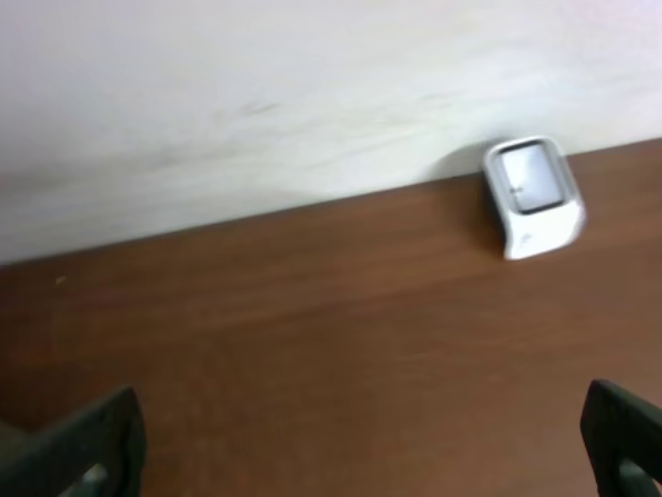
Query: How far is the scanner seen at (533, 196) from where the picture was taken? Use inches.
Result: 19.8 inches
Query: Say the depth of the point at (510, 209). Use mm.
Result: 501 millimetres
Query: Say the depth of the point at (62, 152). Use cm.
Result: 49.7 centimetres
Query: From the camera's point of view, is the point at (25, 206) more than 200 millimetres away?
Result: yep
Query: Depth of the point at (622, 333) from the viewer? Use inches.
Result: 18.8 inches
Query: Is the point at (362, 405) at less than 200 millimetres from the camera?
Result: nope
